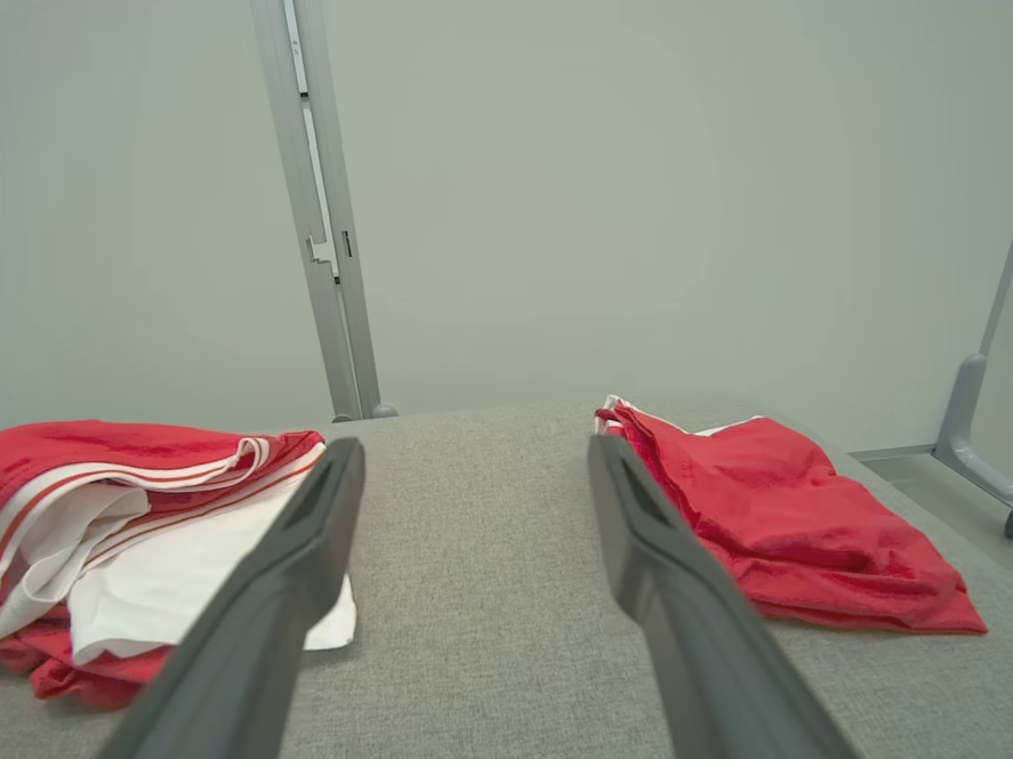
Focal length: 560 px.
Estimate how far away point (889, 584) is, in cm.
25.9
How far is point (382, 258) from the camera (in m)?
0.785
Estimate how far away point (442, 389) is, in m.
0.873
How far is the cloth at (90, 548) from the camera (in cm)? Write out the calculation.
Physical size ≈ 13.9 cm
Edge pixels: (82, 698), (97, 421)
Size in the image = √((97 - 82)² + (698 - 421)²) = 277 px
Distance = focal length × physical size / size in the image = 560 × 13.9 / 277 = 28.1 cm
